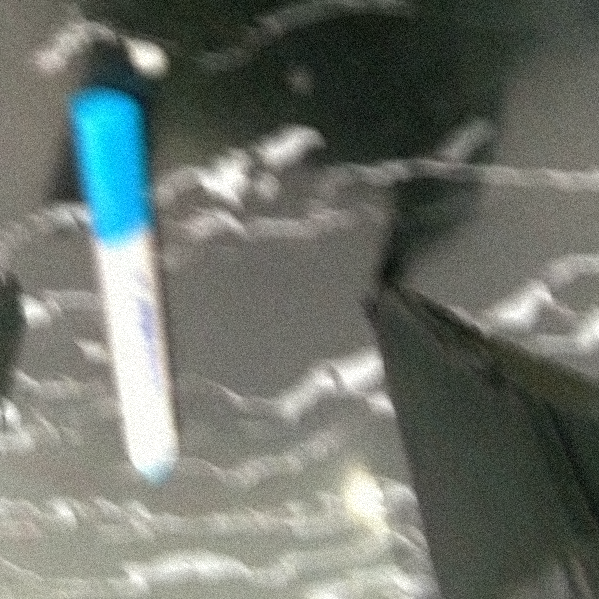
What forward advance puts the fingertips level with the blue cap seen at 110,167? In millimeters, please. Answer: 11 millimetres.
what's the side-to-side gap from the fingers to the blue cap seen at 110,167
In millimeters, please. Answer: Left 18 millimetres.
